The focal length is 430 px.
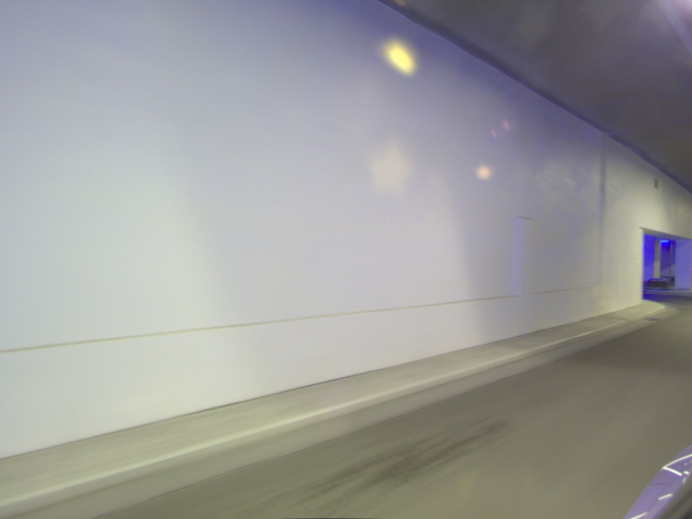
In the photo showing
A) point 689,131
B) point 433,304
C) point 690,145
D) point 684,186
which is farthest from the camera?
point 684,186

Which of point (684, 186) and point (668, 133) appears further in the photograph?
point (684, 186)

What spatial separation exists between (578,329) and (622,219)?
472 centimetres

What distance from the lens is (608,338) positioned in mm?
7993

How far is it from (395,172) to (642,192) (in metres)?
11.0

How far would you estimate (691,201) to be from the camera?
62.6 ft

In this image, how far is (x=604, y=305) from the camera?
424 inches

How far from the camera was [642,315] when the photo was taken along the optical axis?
429 inches

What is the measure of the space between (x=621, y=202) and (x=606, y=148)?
1845 millimetres

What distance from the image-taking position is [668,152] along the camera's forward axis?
1274 cm

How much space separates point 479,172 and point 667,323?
6709 millimetres

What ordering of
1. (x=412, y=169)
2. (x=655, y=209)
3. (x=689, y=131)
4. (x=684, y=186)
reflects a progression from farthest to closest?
(x=684, y=186) → (x=655, y=209) → (x=689, y=131) → (x=412, y=169)

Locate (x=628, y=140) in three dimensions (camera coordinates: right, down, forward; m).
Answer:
(7.56, -3.03, 11.48)

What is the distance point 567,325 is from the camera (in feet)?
29.0

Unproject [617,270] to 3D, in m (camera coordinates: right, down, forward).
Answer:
(7.21, 0.28, 11.44)

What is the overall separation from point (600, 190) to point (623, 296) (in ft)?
10.8

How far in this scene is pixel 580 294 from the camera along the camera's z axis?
960 centimetres

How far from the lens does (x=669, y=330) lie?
9032mm

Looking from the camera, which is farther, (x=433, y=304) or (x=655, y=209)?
(x=655, y=209)

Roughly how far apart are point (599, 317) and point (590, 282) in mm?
778

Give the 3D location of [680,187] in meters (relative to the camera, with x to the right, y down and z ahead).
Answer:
(13.17, -2.72, 16.98)

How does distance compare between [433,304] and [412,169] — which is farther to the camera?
[433,304]

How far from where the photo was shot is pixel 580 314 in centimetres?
960
